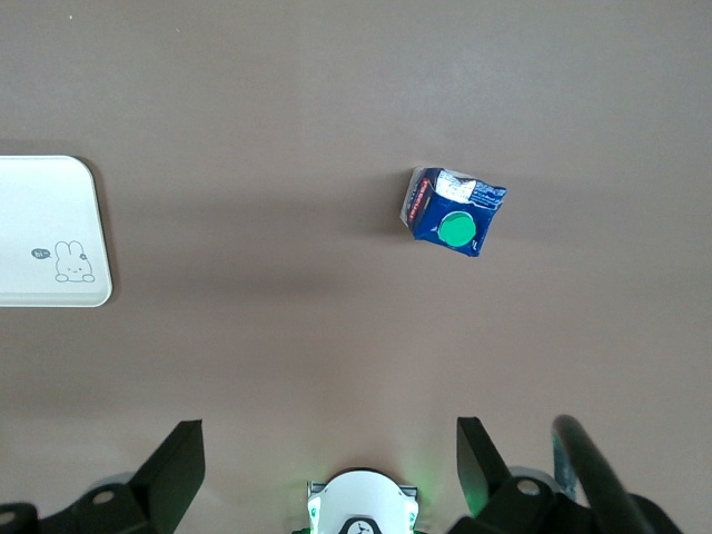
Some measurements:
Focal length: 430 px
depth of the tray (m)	0.614
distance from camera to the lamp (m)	Not visible.
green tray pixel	Not found.
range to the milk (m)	0.389
